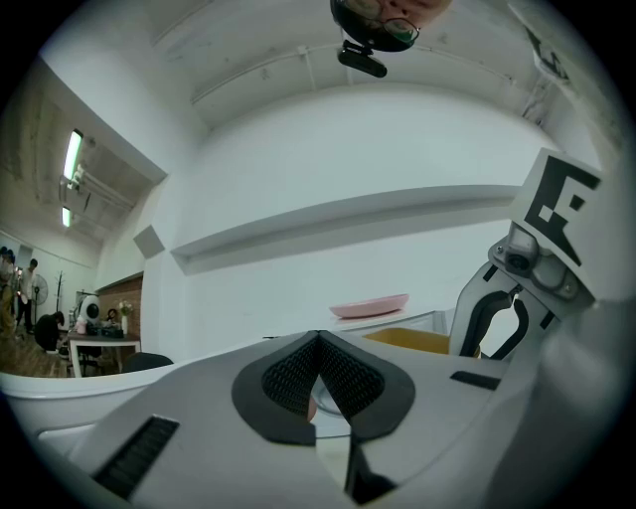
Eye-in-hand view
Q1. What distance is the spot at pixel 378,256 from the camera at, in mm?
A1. Maybe 696 millimeters.

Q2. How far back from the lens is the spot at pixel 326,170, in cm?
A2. Roughly 70.4 centimeters.

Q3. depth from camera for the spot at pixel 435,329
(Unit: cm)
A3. Roughly 24.2 centimeters.

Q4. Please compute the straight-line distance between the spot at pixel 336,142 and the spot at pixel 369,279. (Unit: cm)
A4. About 79.6 centimeters, straight-line.

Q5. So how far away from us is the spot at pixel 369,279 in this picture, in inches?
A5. Estimated at 26.6 inches.

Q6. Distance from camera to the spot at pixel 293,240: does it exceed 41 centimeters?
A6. Yes

